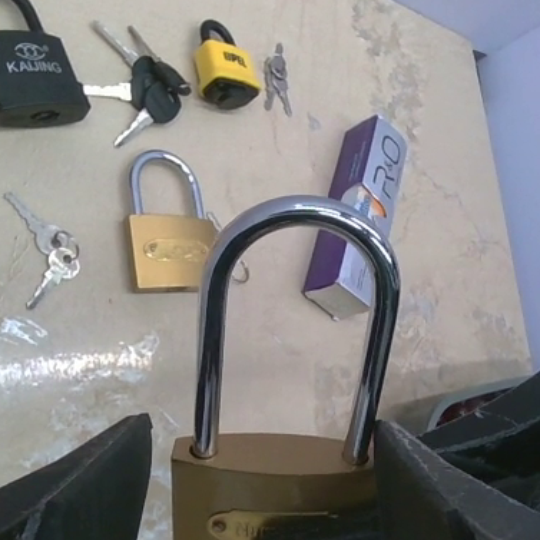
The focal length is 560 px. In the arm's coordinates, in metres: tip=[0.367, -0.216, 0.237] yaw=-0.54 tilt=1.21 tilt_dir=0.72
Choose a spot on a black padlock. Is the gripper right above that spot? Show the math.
Black padlock: at (32, 89)
Where the gripper would land: (236, 436)
Offset right in the picture ≈ -0.029 m
Offset up in the picture ≈ 0.208 m
Picture right, in the arm's axes = (cos(yaw), sin(yaw)) = (cos(-0.54), sin(-0.54)) = (0.858, -0.514)
Picture up, in the arm's axes = (-sin(yaw), cos(yaw)) = (0.514, 0.858)
Move = offset right · picture right + offset up · picture up = -0.029 · (0.858, -0.514) + 0.208 · (0.514, 0.858) = (0.082, 0.193) m
Goal = tip + move = (0.367, -0.216) + (0.082, 0.193) = (0.449, -0.023) m
Distance to move = √(0.082² + 0.193²) = 0.210 m
Lined up (within 0.02 m)? 0.210 ≥ 0.02, so no
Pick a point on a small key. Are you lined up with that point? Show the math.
Small key: at (63, 264)
Where the gripper would land: (236, 436)
Offset right in the picture ≈ 0.008 m, ignoring height (the point only appears left of the landing spot because of the viewpoint)
Offset up in the picture ≈ 0.119 m
Picture right, in the arm's axes = (cos(yaw), sin(yaw)) = (cos(-0.54), sin(-0.54)) = (0.858, -0.514)
Picture up, in the arm's axes = (-sin(yaw), cos(yaw)) = (0.514, 0.858)
Move = offset right · picture right + offset up · picture up = 0.008 · (0.858, -0.514) + 0.119 · (0.514, 0.858) = (0.068, 0.098) m
Goal = tip + move = (0.367, -0.216) + (0.068, 0.098) = (0.435, -0.118) m
Distance to move = √(0.068² + 0.098²) = 0.119 m
Lined up (within 0.02 m)? 0.119 ≥ 0.02, so no
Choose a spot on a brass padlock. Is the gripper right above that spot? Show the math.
Brass padlock: at (239, 486)
Where the gripper would land: (236, 436)
Offset right in the picture ≈ -0.003 m
Offset up in the picture ≈ -0.013 m
Picture right, in the arm's axes = (cos(yaw), sin(yaw)) = (cos(-0.54), sin(-0.54)) = (0.858, -0.514)
Picture up, in the arm's axes = (-sin(yaw), cos(yaw)) = (0.514, 0.858)
Move = offset right · picture right + offset up · picture up = -0.003 · (0.858, -0.514) + (-0.013) · (0.514, 0.858) = (-0.009, -0.010) m
Goal = tip + move = (0.367, -0.216) + (-0.009, -0.010) = (0.358, -0.226) m
Distance to move = √((-0.009)² + (-0.010)²) = 0.013 m
Lined up (within 0.02 m)? 0.013 < 0.02, so yes
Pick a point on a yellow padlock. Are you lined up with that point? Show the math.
Yellow padlock: at (229, 85)
Where the gripper would land: (236, 436)
Offset right in the picture ≈ 0.106 m
Offset up in the picture ≈ 0.282 m
Picture right, in the arm's axes = (cos(yaw), sin(yaw)) = (cos(-0.54), sin(-0.54)) = (0.858, -0.514)
Picture up, in the arm's axes = (-sin(yaw), cos(yaw)) = (0.514, 0.858)
Move = offset right · picture right + offset up · picture up = 0.106 · (0.858, -0.514) + 0.282 · (0.514, 0.858) = (0.236, 0.187) m
Goal = tip + move = (0.367, -0.216) + (0.236, 0.187) = (0.603, -0.029) m
Distance to move = √(0.236² + 0.187²) = 0.301 m
Lined up (within 0.02 m)? 0.301 ≥ 0.02, so no
